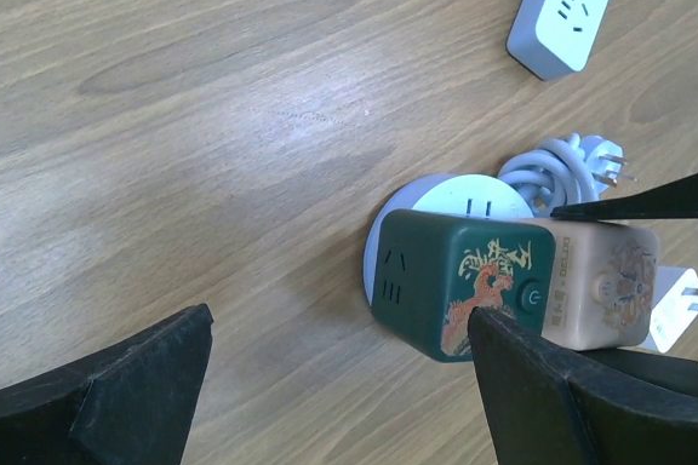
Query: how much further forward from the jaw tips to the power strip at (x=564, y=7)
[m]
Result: 0.207 m
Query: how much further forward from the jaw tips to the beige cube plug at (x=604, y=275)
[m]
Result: 0.039 m
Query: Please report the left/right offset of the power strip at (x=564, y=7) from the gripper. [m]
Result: right: 0.127 m
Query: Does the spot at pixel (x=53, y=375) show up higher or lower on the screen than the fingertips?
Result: lower
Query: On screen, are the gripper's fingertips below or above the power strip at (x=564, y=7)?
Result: below
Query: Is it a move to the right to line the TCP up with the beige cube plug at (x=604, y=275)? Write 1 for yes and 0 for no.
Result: 1
